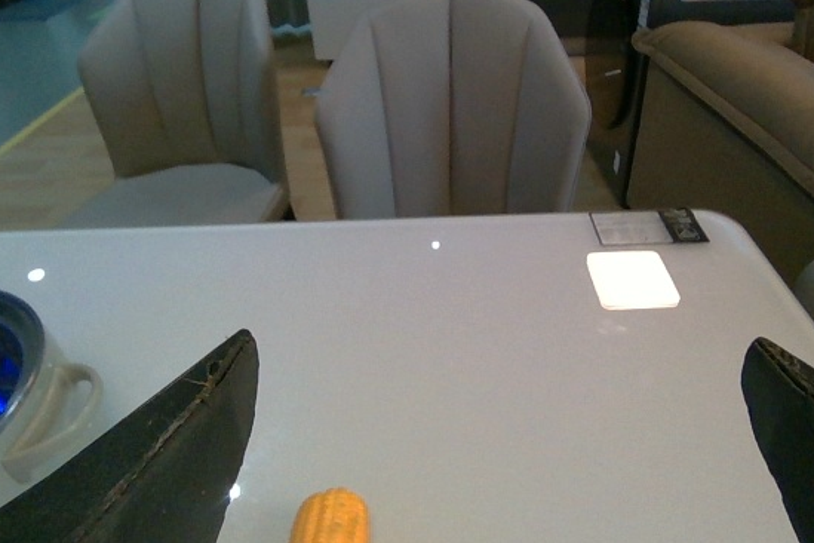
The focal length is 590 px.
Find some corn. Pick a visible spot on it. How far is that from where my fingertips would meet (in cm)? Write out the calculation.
Where the fingertips would meet: at (497, 356), depth ~ 10.0 cm
Corn: at (329, 528), depth ~ 36.2 cm
Ahead = object depth - fingertip depth = 36.2 - 10.0 = 26.2 cm
Right of the fingertips ~ -8.3 cm
Down from the fingertips ~ 16.6 cm
Total distance = sqrt(ahead**2 + right**2 + down**2) = sqrt(26.2**2 + (-8.3)**2 + 16.6**2) = 32.1 cm
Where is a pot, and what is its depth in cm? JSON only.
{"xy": [37, 401], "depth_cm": 36.8}
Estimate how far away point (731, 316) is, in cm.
63.3
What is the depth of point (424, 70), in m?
1.059
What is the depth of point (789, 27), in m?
1.679
